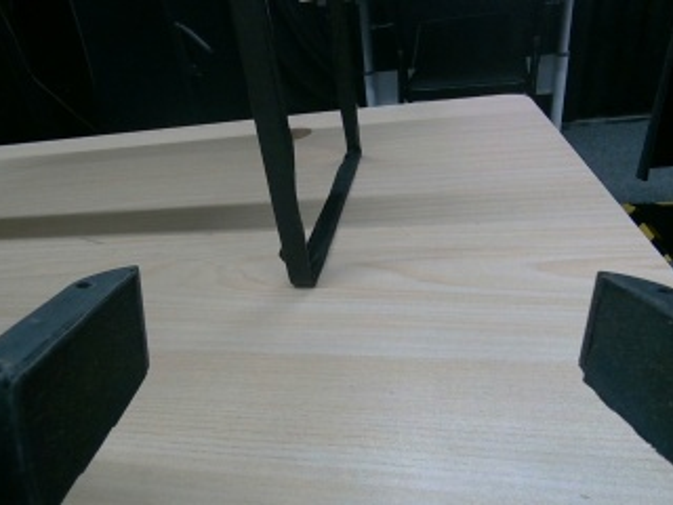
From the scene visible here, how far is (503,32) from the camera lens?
1.718 meters

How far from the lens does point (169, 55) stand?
1.618m

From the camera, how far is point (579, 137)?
79.63 inches

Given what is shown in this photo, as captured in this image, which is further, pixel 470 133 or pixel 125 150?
pixel 125 150

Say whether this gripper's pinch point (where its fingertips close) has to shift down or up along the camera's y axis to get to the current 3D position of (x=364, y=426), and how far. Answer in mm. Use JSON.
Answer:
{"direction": "down", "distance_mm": 54}

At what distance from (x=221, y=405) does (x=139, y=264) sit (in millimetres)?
143

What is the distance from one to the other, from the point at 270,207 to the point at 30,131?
161.5cm

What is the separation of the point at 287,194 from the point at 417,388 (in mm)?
99

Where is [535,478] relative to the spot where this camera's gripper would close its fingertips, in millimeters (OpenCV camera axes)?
(54, 61, 24)

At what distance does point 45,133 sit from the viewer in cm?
153.2

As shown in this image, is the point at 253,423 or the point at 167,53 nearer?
the point at 253,423

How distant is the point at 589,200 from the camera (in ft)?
0.912

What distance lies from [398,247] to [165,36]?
1.659m

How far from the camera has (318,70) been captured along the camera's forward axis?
2.224 metres

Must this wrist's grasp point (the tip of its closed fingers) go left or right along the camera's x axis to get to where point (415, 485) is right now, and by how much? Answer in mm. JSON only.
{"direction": "right", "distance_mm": 19}

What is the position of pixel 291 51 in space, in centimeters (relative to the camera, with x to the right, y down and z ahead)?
(-22.0, -97.2, 219.7)

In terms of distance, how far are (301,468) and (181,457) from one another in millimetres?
43

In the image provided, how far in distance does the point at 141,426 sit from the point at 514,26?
6.304 feet

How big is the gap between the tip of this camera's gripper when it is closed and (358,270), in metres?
0.132

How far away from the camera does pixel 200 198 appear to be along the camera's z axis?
0.361 m

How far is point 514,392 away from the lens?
0.165 metres

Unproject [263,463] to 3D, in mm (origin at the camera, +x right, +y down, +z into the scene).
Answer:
(-24, 70, 151)

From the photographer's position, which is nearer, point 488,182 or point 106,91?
point 488,182

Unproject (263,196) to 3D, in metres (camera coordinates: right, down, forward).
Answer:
(-0.056, -0.043, 0.350)

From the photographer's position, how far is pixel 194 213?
0.338 metres

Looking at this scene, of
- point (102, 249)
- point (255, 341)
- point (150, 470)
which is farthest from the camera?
point (102, 249)

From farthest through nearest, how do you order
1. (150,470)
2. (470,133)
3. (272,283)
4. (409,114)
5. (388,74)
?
(388,74), (409,114), (470,133), (272,283), (150,470)
